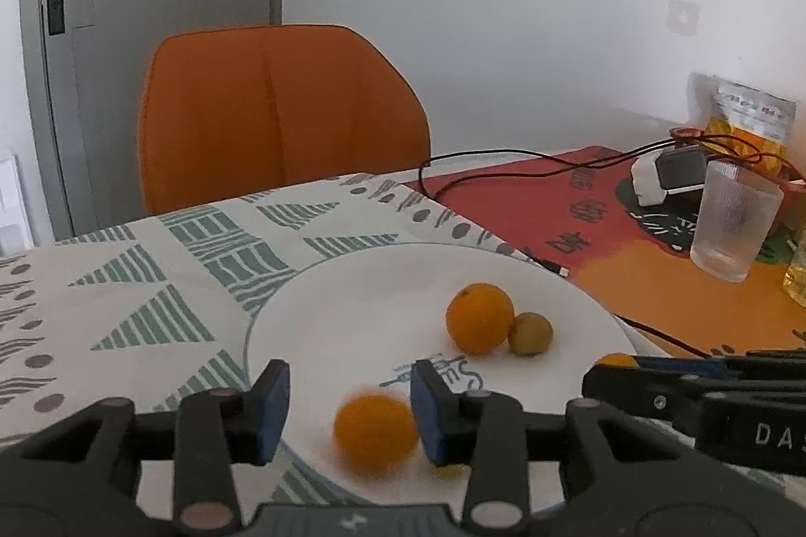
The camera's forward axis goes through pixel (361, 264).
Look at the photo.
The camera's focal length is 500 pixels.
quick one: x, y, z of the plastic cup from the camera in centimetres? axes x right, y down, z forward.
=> [35.4, -5.0, 35.3]
